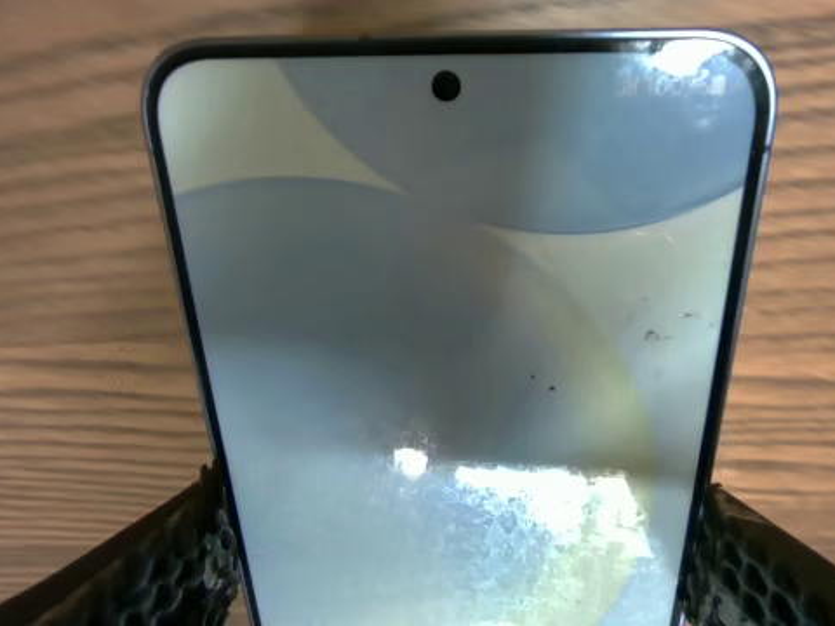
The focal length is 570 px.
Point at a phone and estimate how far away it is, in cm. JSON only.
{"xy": [460, 202], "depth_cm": 6.9}
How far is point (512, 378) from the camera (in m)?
0.077
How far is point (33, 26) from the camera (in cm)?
13.0
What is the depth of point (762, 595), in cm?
7.3
